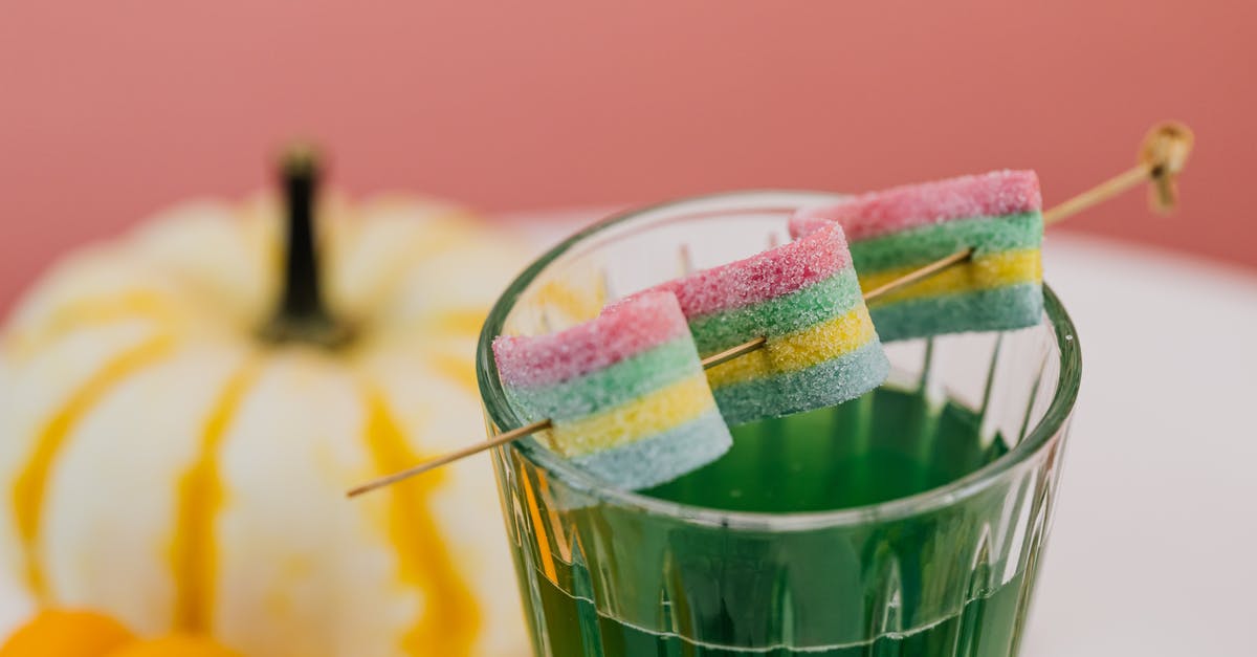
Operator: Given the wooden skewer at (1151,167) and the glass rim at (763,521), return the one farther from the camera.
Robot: wooden skewer
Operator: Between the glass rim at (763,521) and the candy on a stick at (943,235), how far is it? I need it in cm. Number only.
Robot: 6.0
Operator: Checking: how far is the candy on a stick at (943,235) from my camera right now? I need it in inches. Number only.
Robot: 12.5
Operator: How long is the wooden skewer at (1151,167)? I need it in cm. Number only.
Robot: 13.4
